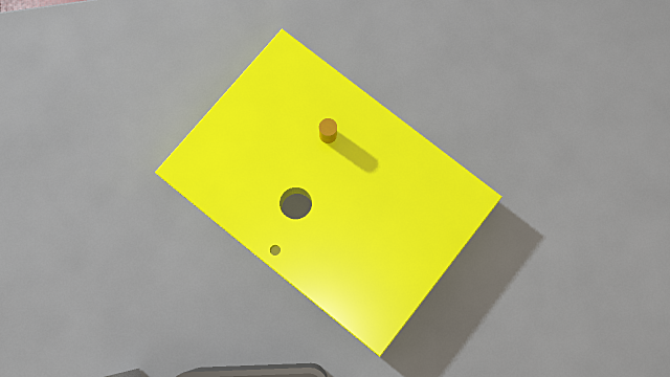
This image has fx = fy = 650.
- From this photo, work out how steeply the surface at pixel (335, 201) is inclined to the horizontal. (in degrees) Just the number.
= 0
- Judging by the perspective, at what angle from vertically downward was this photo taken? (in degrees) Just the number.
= 12
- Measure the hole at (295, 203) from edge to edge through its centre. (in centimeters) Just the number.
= 1.6
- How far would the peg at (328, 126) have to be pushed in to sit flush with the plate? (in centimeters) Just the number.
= 1.4
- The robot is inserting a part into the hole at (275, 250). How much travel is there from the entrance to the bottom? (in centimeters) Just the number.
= 0.6
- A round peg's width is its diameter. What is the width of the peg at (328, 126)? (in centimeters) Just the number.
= 0.9
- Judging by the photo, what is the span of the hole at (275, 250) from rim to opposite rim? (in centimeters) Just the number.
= 0.5
